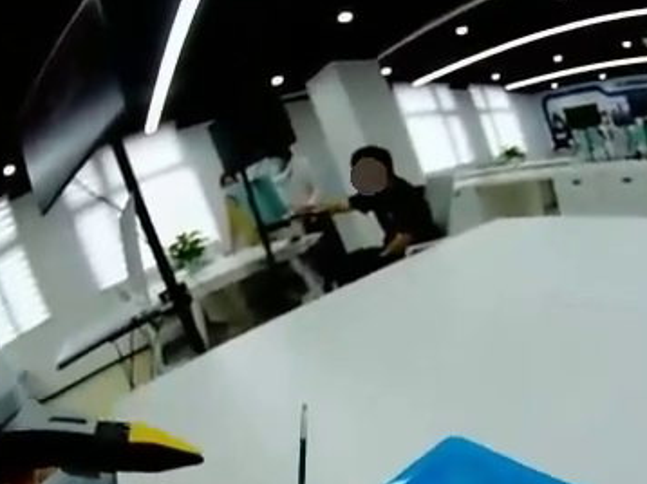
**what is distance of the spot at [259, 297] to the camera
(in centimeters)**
264.8 centimeters

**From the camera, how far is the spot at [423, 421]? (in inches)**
11.8 inches

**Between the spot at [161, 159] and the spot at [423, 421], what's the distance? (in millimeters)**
4364 millimeters

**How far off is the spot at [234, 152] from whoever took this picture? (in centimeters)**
186.0 centimeters

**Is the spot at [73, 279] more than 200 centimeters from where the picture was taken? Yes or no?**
yes

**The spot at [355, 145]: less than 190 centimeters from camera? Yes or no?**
no

